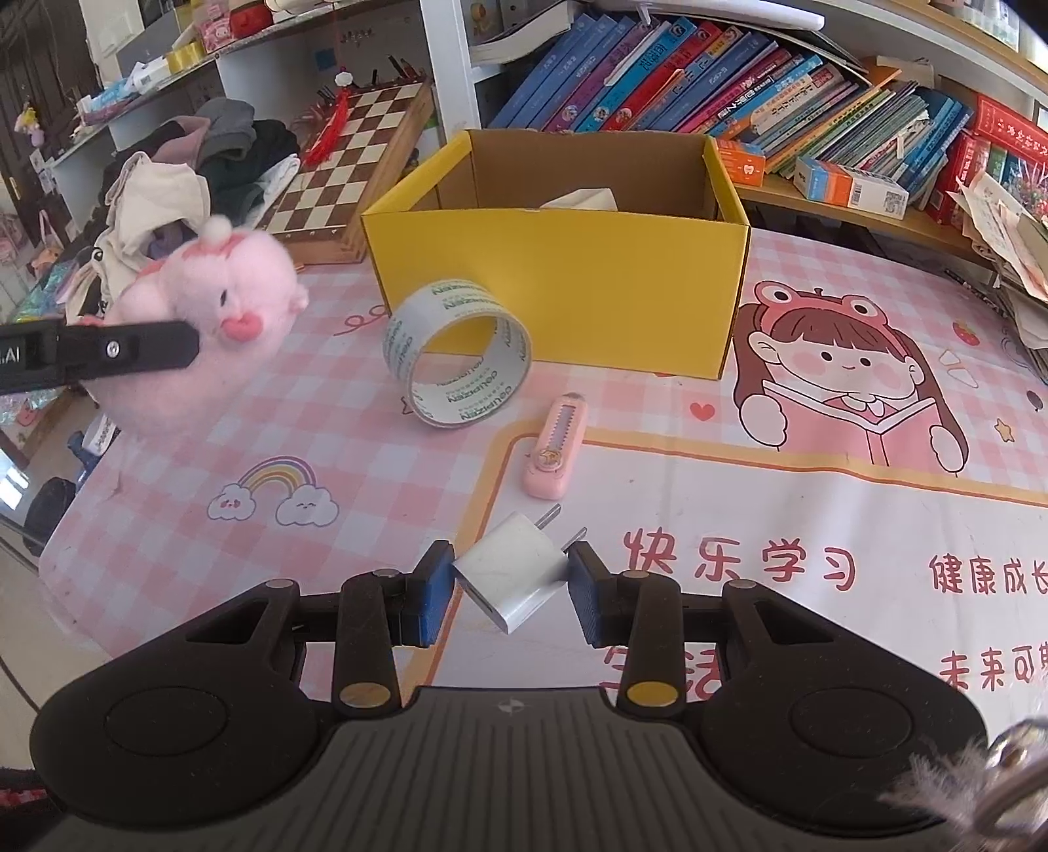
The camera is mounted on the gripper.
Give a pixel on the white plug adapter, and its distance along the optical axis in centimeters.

(515, 571), 13 centimeters

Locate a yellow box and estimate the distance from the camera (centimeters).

(557, 282), 29 centimeters

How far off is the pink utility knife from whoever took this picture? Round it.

Approximately 28 centimeters

